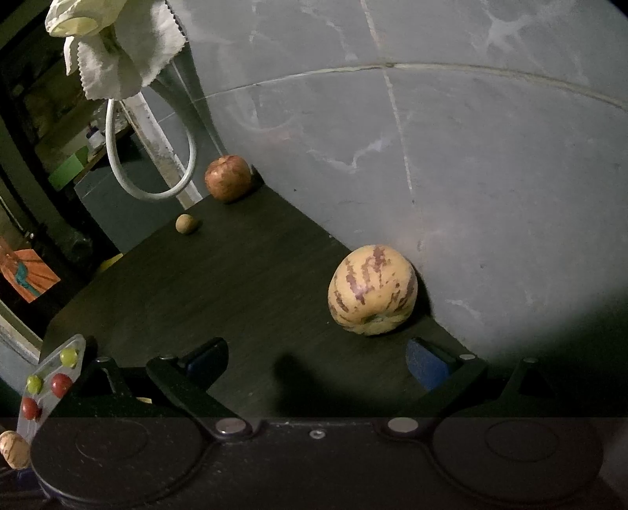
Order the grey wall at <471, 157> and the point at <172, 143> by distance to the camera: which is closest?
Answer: grey wall at <471, 157>
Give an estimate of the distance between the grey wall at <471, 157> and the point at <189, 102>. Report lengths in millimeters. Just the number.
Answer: 654
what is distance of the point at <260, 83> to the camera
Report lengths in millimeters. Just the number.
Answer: 194
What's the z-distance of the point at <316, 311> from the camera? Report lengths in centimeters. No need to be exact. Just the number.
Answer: 21
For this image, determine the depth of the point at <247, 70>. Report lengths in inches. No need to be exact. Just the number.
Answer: 8
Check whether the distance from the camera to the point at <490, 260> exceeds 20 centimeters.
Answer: no
